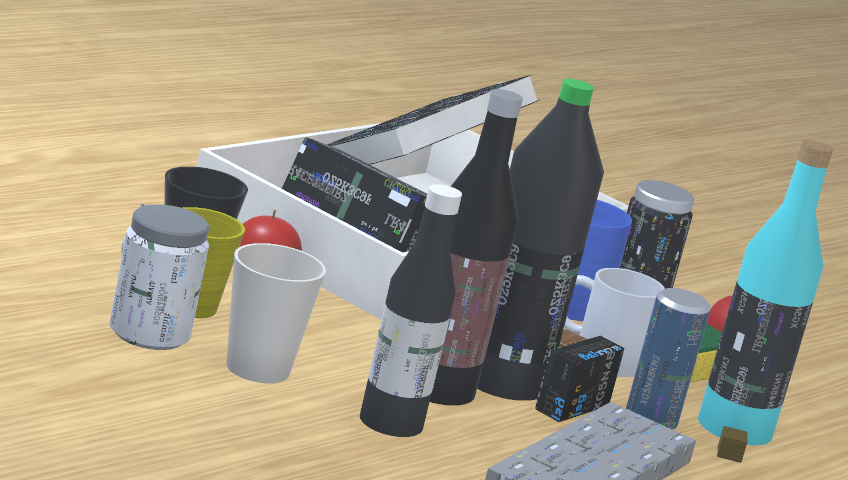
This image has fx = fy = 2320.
In terms of depth, which comes first from the camera: the can at (668,356) or the spot at pixel (7,51)?
a: the spot at pixel (7,51) b: the can at (668,356)
b
please estimate depth for the bottle at (414,324)
a: 0.98 m b: 4.41 m c: 2.08 m
c
Check which of the jar at (160,277) and the spot at pixel (655,91) is farther from the camera.
a: the spot at pixel (655,91) b: the jar at (160,277)
a
Tell me how far it is between the bottle at (414,324) and the can at (668,356).
a: 0.28 m b: 0.14 m
a
distance from camera to the spot at pixel (317,240)?
a: 3.43 m b: 2.41 m c: 1.69 m d: 1.19 m
b
What distance is the spot at pixel (167,302) from the camera at?
a: 2.16 m b: 1.45 m c: 0.98 m d: 3.20 m
a
The spot at pixel (534,183) is how far from the camera?
a: 2.18 m b: 0.59 m c: 1.13 m d: 0.30 m
a
